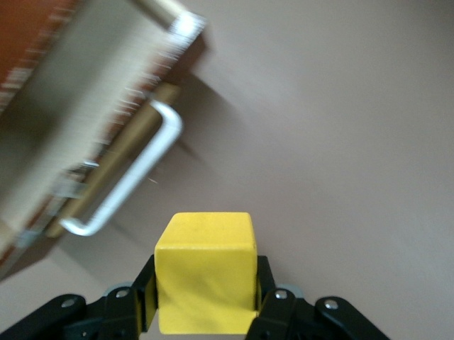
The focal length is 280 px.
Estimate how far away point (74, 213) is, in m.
0.335
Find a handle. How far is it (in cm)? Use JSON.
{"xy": [171, 129], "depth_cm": 29.8}
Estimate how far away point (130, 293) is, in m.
0.117
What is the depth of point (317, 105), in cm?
41.3
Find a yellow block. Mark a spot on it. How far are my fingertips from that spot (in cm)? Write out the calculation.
Where the fingertips would meet: at (210, 270), depth: about 16.4 cm
Yellow block: at (206, 251), depth: about 12.7 cm
Ahead = object depth - fingertip depth = 12.7 - 16.4 = -3.7 cm
Right of the fingertips: about 0.0 cm
Down from the fingertips: about -2.2 cm
Distance = sqrt(ahead^2 + right^2 + down^2) = sqrt((-3.7)^2 + 0.0^2 + (-2.2)^2) = 4.3 cm
